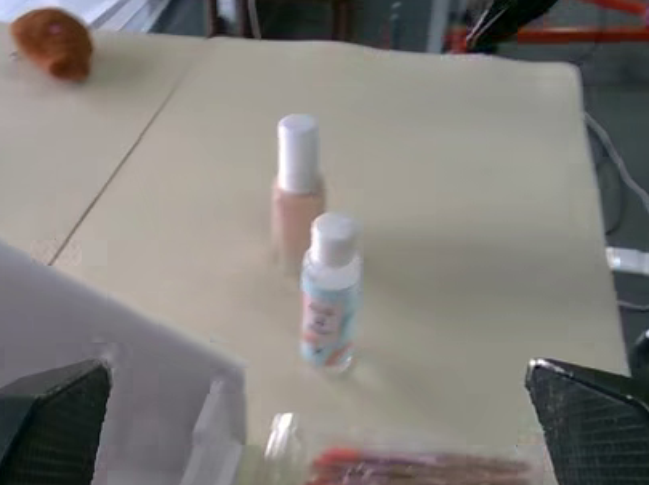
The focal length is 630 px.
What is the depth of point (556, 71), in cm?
61.8
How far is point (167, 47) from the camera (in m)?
0.701
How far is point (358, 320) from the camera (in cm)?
40.4
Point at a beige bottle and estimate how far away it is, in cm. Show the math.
Pixel: (298, 192)
Endpoints: (294, 273), (303, 114)
Size in pixels = √((303 - 294)² + (273 - 114)²) = 159 px
Real size ≈ 10.5 cm
Depth = focal length × real size / size in pixels = 630 × 10.5 / 159 = 41.6 cm
